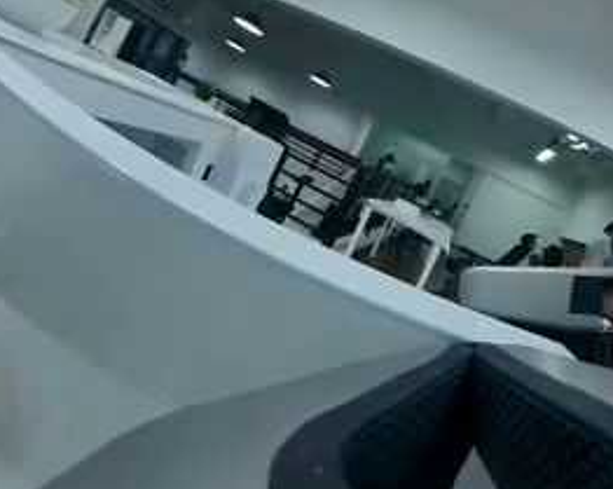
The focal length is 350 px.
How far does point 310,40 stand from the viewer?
4828 millimetres

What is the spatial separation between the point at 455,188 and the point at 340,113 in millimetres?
1943

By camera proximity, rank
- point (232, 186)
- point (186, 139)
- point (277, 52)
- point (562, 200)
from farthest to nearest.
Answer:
1. point (277, 52)
2. point (562, 200)
3. point (232, 186)
4. point (186, 139)

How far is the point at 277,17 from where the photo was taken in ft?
16.119

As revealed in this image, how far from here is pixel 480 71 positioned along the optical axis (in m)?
2.730

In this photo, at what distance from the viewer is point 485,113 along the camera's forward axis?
408.9cm

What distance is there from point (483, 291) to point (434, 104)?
484.0 centimetres

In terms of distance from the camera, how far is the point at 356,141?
15.893ft

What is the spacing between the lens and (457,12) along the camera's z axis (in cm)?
270.2

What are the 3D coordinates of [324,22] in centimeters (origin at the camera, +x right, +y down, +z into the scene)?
(2.5, -226.6, 335.0)

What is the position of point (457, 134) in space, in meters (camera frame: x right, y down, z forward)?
(1.957, -1.480, 4.324)

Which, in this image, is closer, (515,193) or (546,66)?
(546,66)

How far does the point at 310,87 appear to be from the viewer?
16.311 ft

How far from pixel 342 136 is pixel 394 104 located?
2.833ft

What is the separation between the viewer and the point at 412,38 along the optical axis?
115.92 inches

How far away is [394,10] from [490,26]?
0.981m

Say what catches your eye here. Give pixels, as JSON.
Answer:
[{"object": "door", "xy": [193, 260]}]

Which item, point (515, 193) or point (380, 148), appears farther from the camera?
point (380, 148)
